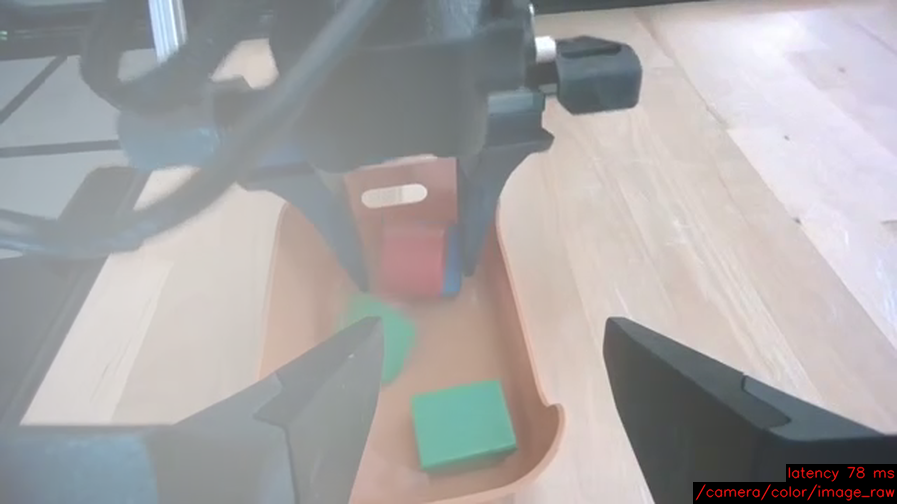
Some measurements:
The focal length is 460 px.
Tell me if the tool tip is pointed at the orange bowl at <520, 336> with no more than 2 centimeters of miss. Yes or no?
no
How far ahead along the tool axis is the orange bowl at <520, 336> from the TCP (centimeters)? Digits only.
7
